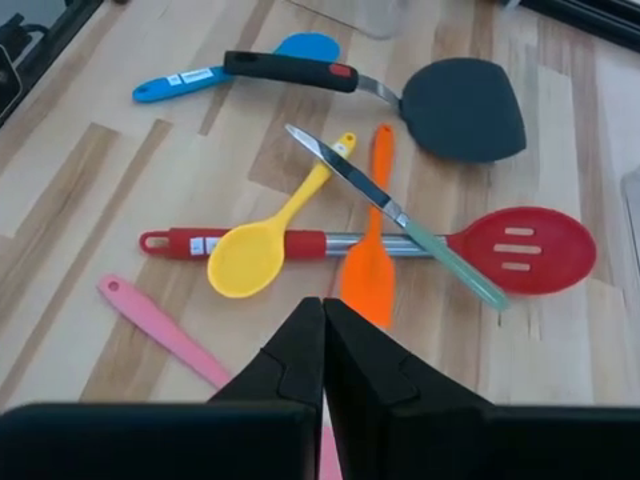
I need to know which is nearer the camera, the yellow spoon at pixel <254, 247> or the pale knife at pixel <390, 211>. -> The yellow spoon sits closer.
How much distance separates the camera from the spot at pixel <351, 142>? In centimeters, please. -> Depth: 38.7 cm.
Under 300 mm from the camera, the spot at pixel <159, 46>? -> No
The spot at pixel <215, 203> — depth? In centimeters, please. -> It's roughly 33.0 cm from the lens.
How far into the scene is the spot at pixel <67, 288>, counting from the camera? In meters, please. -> About 0.270 m from the camera.
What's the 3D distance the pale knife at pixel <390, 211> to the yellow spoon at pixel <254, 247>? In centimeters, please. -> 11.6 cm
